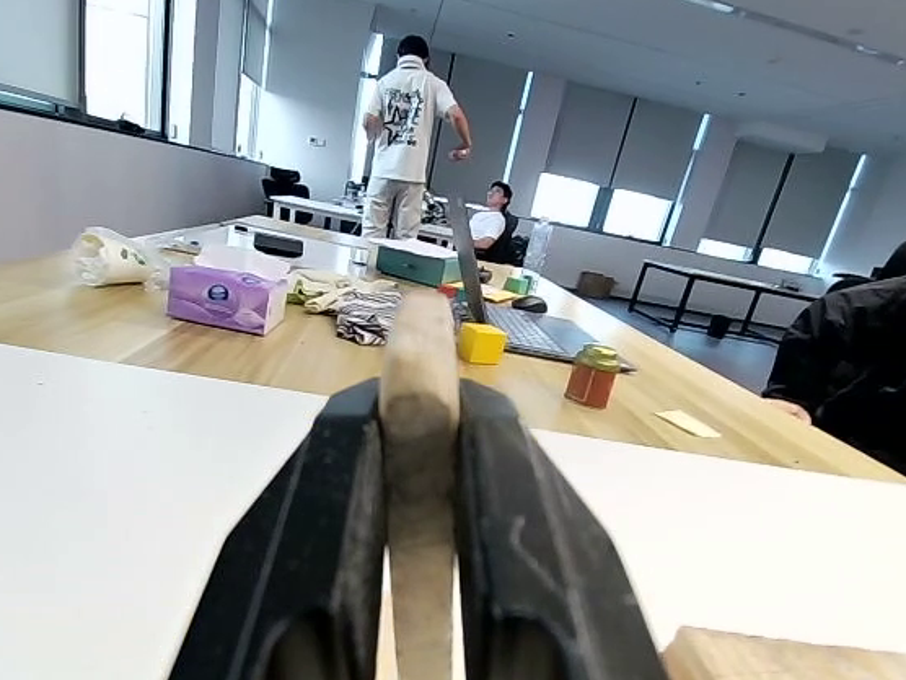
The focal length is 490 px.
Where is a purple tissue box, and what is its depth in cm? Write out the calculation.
Position in the image: (211, 297)
Endpoints: (221, 326), (231, 271)
Span in pixels = sqrt((231 - 221)^2 + (326 - 271)^2) = 56 px
Actual span: about 6.8 cm
Distance = focal length * actual span / span in pixels = 490 * 6.8 / 56 = 59.5 cm
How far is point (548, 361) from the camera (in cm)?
72.5
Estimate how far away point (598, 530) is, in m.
0.062
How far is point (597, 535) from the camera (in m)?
0.061
